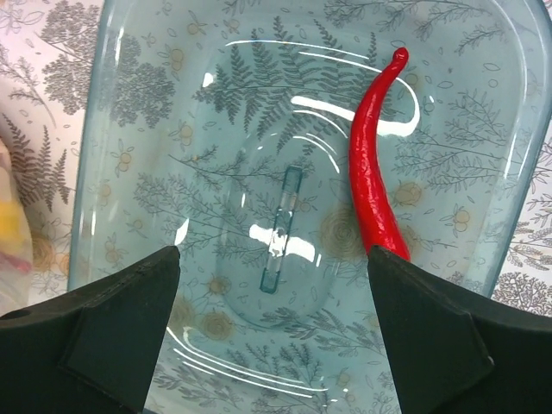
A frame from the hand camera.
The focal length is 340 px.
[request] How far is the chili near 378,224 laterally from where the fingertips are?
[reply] right by 72 mm
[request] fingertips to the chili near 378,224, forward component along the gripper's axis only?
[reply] 63 mm
